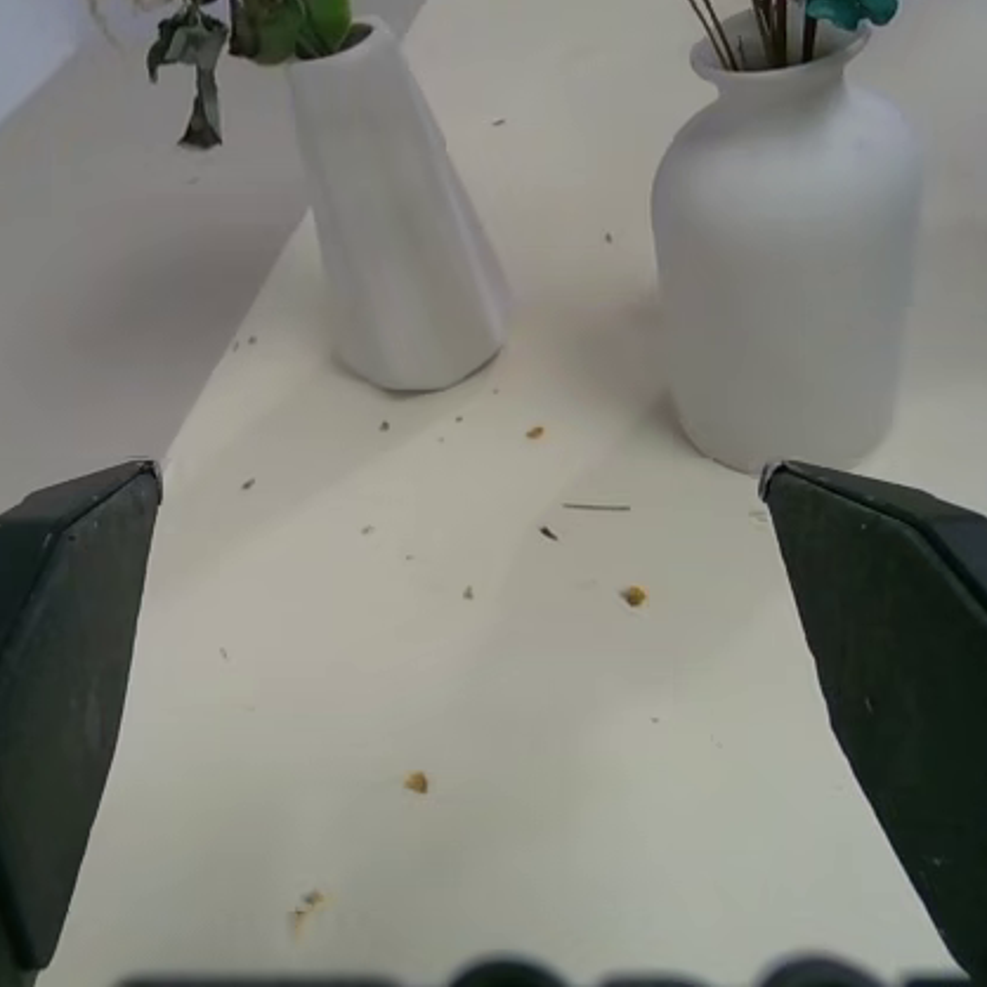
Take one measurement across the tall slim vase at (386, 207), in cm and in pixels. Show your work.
Real size ~ 6.1 cm
Opposite edges: (314, 220), (465, 193)
Size in pixels = sqrt((465 - 314)**2 + (220 - 193)**2) = 153 px
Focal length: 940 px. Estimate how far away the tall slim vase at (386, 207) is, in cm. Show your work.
Depth = focal length * real size / size in pixels = 940 * 6.1 / 153 = 37.5 cm
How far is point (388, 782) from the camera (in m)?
0.273
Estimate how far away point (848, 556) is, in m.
0.088
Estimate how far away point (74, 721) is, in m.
0.077
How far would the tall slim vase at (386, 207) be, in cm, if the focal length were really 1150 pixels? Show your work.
Depth = focal length * real size / size in pixels = 1150 * 6.1 / 153 = 45.8 cm
